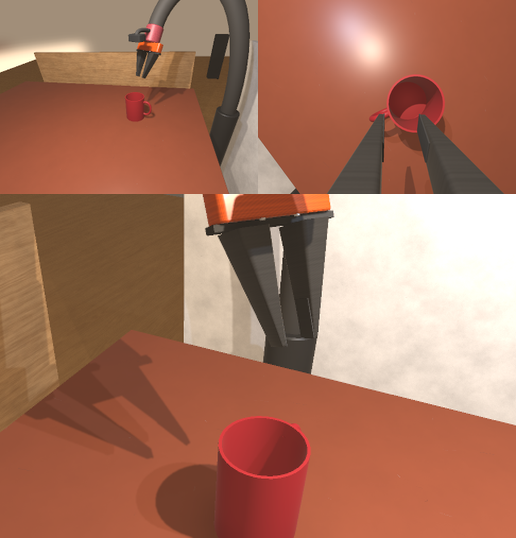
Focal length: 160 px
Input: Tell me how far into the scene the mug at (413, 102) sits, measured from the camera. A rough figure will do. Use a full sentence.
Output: Seen from the camera, the mug at (413, 102) lies at a depth of 33 cm.
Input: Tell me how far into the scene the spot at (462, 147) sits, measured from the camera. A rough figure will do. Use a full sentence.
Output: The camera is separated from the spot at (462, 147) by 34 cm.
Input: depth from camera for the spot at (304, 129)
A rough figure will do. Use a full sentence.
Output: In camera coordinates, the spot at (304, 129) has a depth of 34 cm.
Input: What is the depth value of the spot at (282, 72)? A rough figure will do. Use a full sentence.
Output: The distance from the camera to the spot at (282, 72) is 34 cm.
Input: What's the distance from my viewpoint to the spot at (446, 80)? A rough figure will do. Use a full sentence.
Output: The depth at the spot at (446, 80) is 33 cm.
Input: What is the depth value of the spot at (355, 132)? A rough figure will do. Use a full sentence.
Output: The depth of the spot at (355, 132) is 34 cm.
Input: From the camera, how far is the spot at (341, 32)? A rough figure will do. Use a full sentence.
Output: In camera coordinates, the spot at (341, 32) has a depth of 34 cm.
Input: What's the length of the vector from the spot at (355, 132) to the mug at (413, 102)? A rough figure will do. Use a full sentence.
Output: The spot at (355, 132) and the mug at (413, 102) are 14 cm apart.
